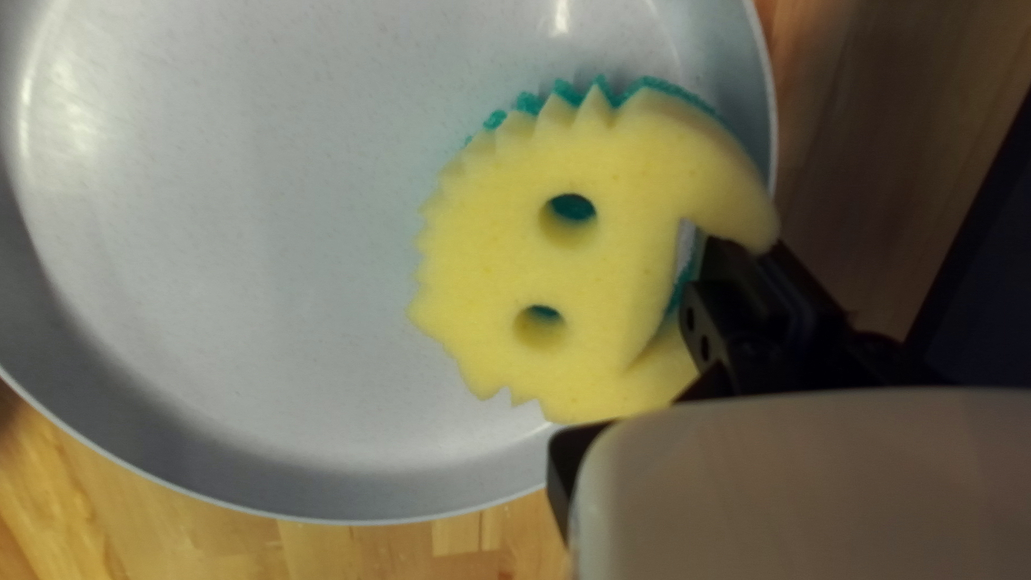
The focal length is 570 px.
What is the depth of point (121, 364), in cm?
20.3
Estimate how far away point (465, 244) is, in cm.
14.9
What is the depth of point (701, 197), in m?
0.138
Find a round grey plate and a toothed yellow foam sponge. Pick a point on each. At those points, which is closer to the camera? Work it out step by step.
Round grey plate: pixel (234, 129), depth ~ 17.0 cm
Toothed yellow foam sponge: pixel (571, 188), depth ~ 14.0 cm
Depths: 14.0 < 17.0
Closer to the camera: toothed yellow foam sponge
